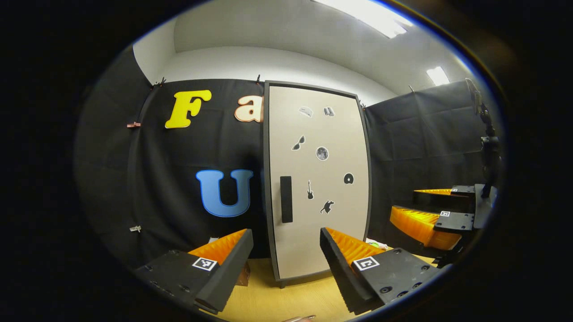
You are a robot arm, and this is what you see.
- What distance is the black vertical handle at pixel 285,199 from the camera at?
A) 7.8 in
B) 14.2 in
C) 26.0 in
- B
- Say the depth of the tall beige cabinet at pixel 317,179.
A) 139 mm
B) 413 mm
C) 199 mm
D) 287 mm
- B
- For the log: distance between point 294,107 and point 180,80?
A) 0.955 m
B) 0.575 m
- A
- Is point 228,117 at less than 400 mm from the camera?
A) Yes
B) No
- B
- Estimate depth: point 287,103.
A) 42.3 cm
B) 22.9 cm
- A
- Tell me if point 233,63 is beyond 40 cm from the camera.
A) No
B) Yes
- B
